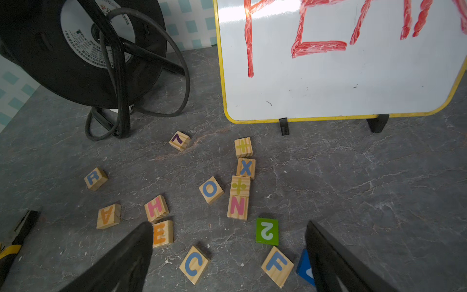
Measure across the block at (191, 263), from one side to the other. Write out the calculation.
Real span ≈ 3.2 cm
Edges: (184, 259), (204, 271)
Span in the image = √((204 - 184)² + (271 - 259)²) = 23 px
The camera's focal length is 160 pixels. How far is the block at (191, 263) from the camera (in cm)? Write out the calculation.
Depth = focal length · real span / span in the image = 160 · 3.2 / 23 = 22.3 cm
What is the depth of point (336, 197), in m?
0.245
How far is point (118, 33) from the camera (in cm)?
29.9
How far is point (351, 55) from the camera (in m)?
0.250
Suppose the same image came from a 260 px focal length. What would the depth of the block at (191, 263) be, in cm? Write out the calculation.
Depth = focal length · real span / span in the image = 260 · 3.2 / 23 = 36.2 cm
